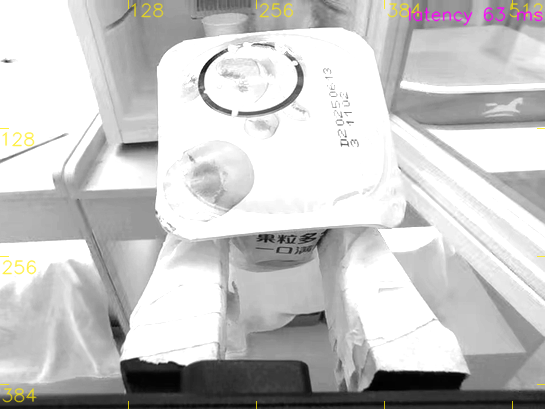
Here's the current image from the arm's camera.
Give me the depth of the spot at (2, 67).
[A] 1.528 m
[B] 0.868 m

[B]

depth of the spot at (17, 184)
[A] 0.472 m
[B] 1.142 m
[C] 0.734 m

[A]

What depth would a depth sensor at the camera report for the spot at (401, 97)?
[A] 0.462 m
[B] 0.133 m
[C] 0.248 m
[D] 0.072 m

[A]

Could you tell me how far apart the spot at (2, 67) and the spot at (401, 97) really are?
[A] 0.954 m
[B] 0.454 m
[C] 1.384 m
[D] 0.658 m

[A]

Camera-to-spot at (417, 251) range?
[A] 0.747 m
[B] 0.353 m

[A]

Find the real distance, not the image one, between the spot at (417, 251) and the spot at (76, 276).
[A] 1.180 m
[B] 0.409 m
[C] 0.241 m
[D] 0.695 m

[D]

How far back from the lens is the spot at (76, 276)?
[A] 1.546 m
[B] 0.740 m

[B]

